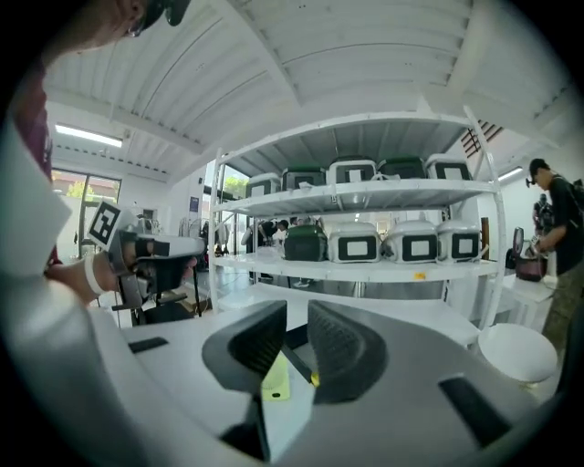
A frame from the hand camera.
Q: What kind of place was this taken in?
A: It is a bright indoor workspace with a white ceiling.
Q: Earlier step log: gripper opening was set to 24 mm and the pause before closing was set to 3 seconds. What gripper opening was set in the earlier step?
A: 24 mm
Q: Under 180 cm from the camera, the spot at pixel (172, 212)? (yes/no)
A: no
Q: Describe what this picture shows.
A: A wide-angle view past two dark gripper jaws shows a white metal rack holding white and dark green cases, with a person in a black cap on the right and another person close to the camera on the left.
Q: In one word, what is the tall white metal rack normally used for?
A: Storage
